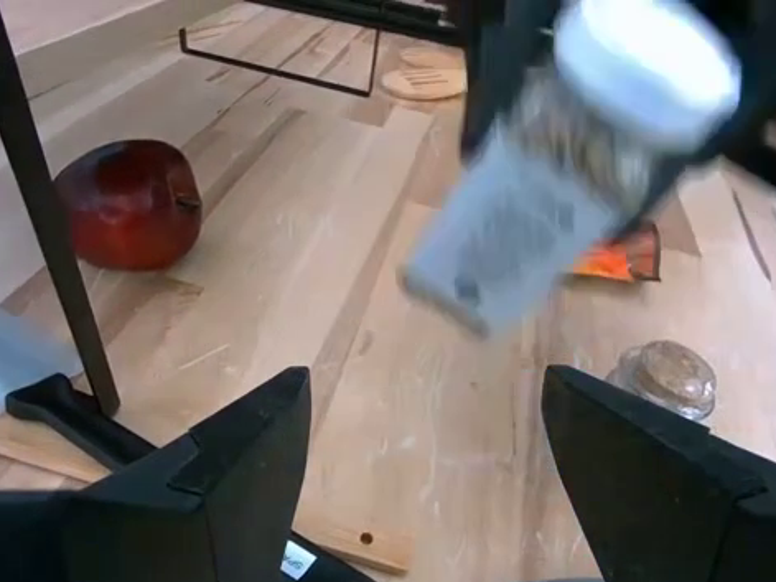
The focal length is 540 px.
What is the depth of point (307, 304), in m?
0.296
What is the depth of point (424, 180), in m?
0.413
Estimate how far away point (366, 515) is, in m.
0.211
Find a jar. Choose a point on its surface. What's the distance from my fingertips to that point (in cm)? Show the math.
Where the fingertips would meet: pixel (416, 396), depth ≈ 11.0 cm
Jar: pixel (623, 101), depth ≈ 12.2 cm
Forward = object depth - fingertip depth = 12.2 - 11.0 = 1.2 cm
Right of the fingertips ≈ 4.9 cm
Down from the fingertips ≈ -6.5 cm
Distance = √(forward² + right² + down²) = √(1.2² + 4.9² + (-6.5)²) = 8.2 cm
